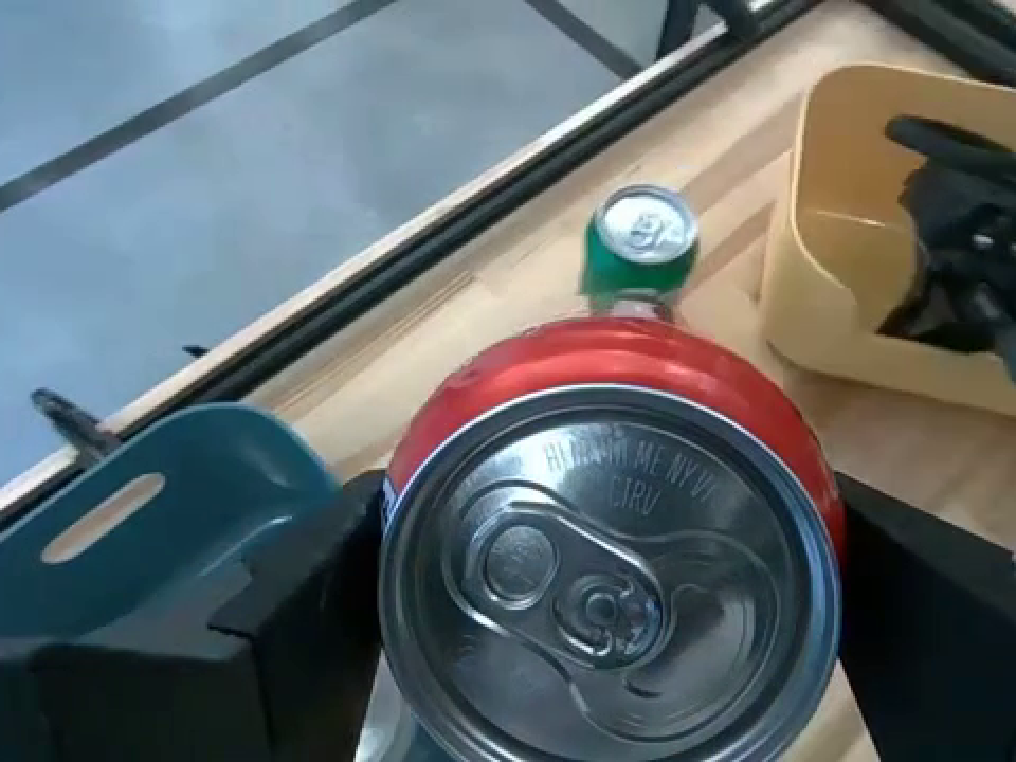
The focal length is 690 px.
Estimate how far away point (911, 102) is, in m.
0.42
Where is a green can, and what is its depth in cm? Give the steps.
Location: (642, 225)
Edge pixels: (587, 246), (697, 246)
Apparent span = 697 - 587 = 110 px
Physical span ~ 6.1 cm
Distance = focal length * physical span / apparent span = 690 * 6.1 / 110 = 38.3 cm
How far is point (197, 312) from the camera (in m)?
1.45
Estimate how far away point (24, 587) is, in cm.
31.5
